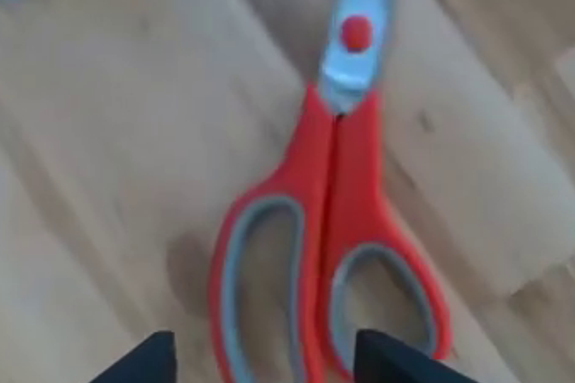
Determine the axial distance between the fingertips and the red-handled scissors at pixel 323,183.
approximately 2.5 in
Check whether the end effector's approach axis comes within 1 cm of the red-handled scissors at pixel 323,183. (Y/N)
N
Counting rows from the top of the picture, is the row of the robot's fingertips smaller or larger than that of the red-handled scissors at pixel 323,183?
larger
